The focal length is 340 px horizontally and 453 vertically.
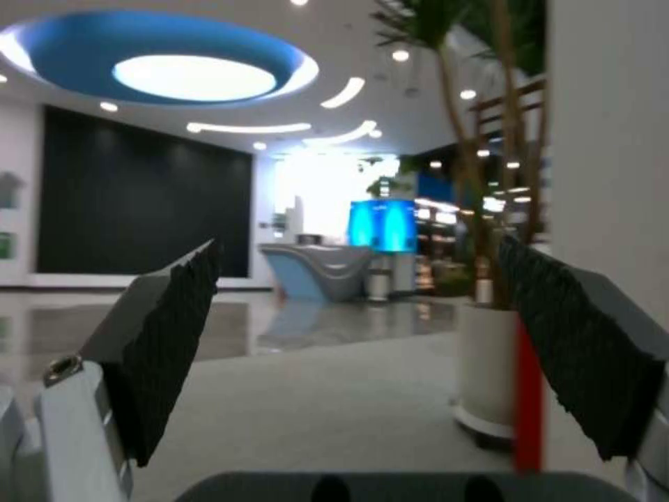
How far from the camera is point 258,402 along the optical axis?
1.938 metres

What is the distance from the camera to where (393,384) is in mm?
2353

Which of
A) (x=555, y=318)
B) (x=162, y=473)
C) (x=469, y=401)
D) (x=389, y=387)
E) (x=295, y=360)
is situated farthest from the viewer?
(x=295, y=360)

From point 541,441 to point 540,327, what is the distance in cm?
152.6

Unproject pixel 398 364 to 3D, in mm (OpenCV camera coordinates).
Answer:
(518, 717, 2812)

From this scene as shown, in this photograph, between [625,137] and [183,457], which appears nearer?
[625,137]

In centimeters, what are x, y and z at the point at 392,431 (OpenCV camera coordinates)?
(28.4, 67.9, 168.8)

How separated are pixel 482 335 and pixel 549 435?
0.447m

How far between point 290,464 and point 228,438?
0.348 meters

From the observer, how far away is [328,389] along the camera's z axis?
2.208 m

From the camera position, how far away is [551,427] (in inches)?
45.59

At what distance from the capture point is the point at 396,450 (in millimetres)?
1511

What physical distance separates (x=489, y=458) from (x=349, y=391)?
3.063ft

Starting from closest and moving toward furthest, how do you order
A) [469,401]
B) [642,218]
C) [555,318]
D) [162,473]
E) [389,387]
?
[555,318], [642,218], [162,473], [469,401], [389,387]

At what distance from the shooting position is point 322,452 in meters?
1.459

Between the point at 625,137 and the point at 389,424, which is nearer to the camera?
the point at 625,137

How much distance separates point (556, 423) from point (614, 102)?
79.0 centimetres

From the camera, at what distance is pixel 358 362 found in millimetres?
2804

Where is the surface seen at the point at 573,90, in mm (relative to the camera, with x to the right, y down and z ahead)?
(768, -385, 1087)

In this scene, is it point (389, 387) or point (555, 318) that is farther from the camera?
point (389, 387)

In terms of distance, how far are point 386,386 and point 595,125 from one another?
1668 millimetres

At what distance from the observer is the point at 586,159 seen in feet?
3.535

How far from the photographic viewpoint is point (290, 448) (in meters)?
1.486
